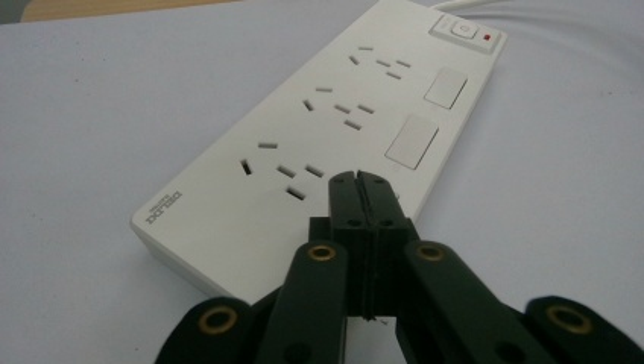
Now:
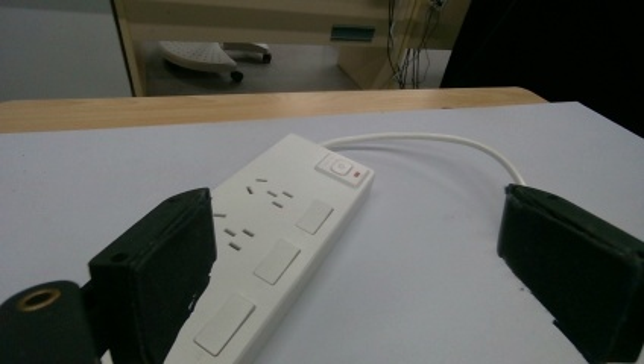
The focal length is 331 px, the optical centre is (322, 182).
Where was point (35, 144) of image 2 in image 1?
[86, 31]
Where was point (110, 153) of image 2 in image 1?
[170, 37]
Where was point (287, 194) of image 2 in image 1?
[403, 64]
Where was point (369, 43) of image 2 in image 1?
out of view
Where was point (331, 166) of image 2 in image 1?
[451, 28]
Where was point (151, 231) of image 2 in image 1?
on the gripper
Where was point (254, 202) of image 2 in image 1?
[363, 74]
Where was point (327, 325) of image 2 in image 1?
[477, 222]
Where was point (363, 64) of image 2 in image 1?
out of view
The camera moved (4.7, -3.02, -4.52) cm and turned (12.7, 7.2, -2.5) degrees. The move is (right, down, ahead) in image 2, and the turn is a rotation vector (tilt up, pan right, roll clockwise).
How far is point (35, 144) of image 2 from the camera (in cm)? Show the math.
In image 1: (86, 31)
Lens distortion: small
Corrected for the turn = (86, 31) rotated by (-12.7, -7.2, 2.5) degrees = (45, 92)
Parallax in y = 92 − 144 = -52 px
Pixels from centre = 92 − 182 = -90 px
Depth = (focal length × move down − pixels from centre × move ahead) / parallax = (331 × (-3.02) − (-90) × (-4.52)) / (-52) = (-999.62 − 406.8) / (-52) = -1406.42 / (-52) = 27.0 cm
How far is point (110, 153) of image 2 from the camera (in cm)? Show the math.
In image 1: (170, 37)
Lens distortion: small
Corrected for the turn = (170, 37) rotated by (-12.7, -7.2, 2.5) degrees = (135, 104)
Parallax in y = 104 − 153 = -49 px
Pixels from centre = 104 − 182 = -78 px
Depth = (focal length × move down − pixels from centre × move ahead) / parallax = (331 × (-3.02) − (-78) × (-4.52)) / (-49) = (-999.62 − 352.56) / (-49) = -1352.18 / (-49) = 27.6 cm
